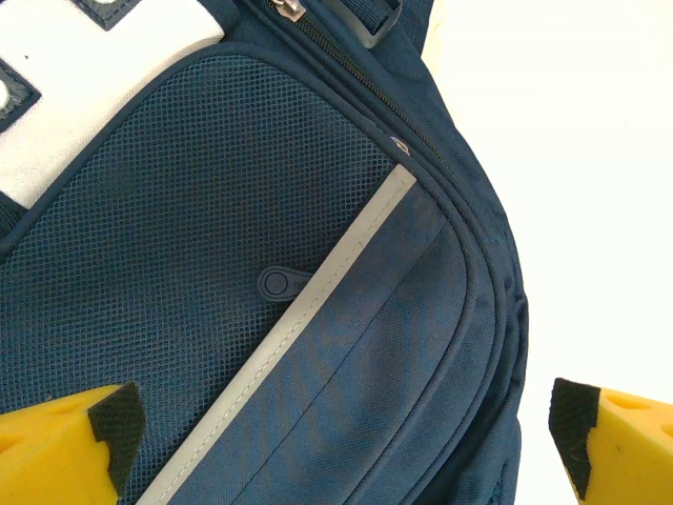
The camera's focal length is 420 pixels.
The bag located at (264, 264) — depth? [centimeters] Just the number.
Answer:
16
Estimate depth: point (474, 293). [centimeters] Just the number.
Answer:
17
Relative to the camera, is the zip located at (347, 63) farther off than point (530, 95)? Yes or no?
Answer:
no
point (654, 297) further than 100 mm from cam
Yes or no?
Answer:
yes
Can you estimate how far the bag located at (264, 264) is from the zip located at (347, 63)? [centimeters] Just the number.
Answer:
10
